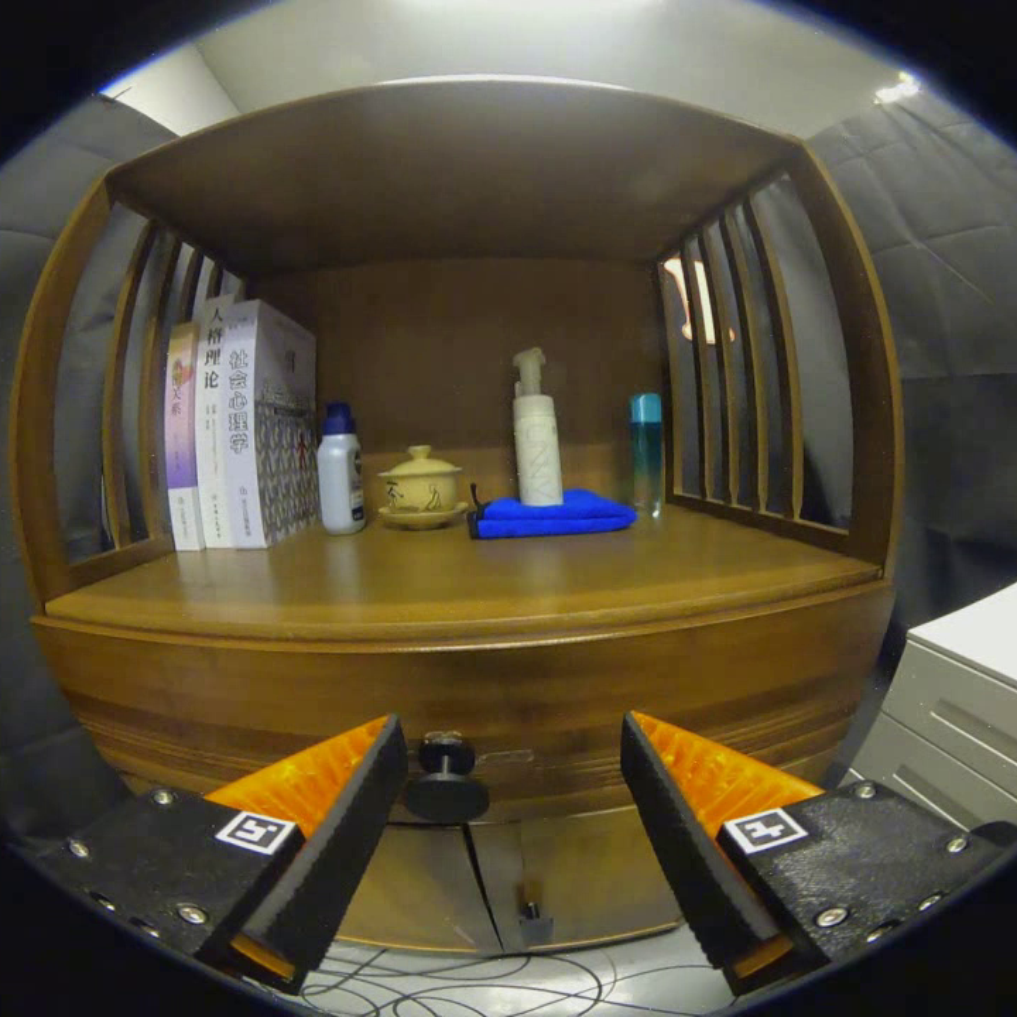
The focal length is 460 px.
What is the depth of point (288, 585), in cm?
25.6
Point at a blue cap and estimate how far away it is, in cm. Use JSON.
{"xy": [646, 404], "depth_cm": 43.9}
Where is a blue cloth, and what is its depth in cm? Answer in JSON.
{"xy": [589, 513], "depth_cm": 38.0}
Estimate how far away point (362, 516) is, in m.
0.419
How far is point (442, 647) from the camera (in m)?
0.191
